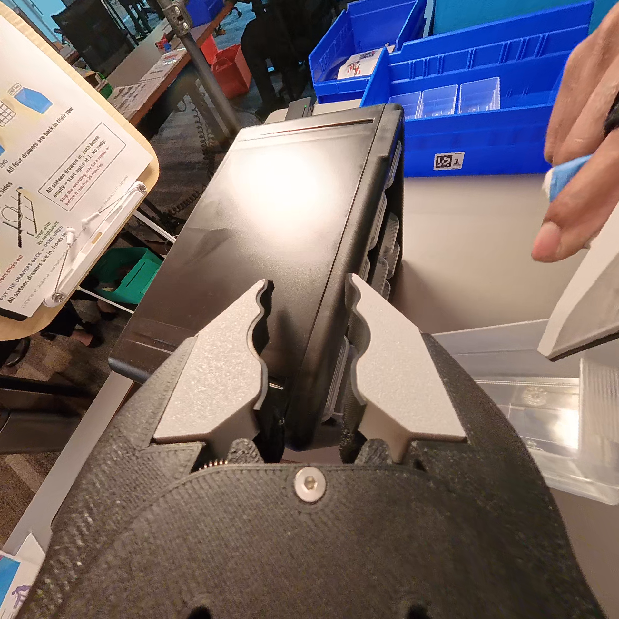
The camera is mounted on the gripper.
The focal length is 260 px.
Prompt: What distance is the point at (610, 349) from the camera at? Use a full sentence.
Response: The distance from the camera to the point at (610, 349) is 9.3cm.

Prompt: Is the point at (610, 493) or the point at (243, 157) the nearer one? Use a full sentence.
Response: Measured from the camera, the closer of the point at (610, 493) and the point at (243, 157) is the point at (610, 493).

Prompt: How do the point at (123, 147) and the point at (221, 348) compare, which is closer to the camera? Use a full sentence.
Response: Out of the point at (123, 147) and the point at (221, 348), closest to the camera is the point at (221, 348).

